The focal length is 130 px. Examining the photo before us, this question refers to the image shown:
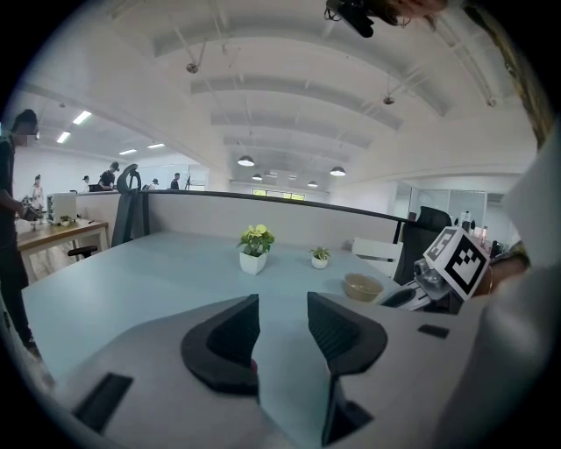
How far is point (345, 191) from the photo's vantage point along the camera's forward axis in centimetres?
498.0

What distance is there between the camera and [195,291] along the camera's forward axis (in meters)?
0.271

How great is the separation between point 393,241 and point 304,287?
917 mm

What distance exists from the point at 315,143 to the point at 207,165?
3909 millimetres

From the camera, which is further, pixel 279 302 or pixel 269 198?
pixel 269 198

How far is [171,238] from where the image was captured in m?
0.557

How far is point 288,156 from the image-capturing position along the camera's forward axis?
505.2 centimetres

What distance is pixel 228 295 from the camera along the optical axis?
287mm

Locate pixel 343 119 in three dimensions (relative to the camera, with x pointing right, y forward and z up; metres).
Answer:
(1.634, 2.819, 2.881)

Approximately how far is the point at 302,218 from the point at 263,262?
0.406 meters

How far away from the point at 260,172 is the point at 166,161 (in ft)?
12.021

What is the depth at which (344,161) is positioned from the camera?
4769 mm

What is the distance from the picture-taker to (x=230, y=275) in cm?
37.2

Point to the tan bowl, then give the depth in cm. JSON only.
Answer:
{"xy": [362, 286], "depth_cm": 35.4}

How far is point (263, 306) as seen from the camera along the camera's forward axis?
0.272 metres

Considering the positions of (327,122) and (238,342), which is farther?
(327,122)

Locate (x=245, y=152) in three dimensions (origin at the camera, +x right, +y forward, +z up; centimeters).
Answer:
(-153.0, 496.5, 307.1)

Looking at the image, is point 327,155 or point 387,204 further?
point 327,155
